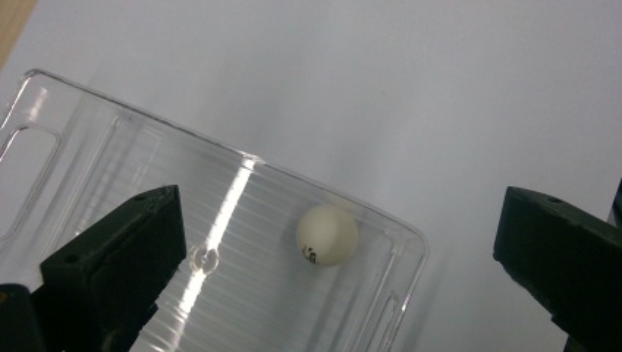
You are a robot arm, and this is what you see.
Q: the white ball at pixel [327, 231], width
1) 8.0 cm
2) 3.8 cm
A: 2
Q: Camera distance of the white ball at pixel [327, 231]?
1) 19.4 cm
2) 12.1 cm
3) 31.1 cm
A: 1
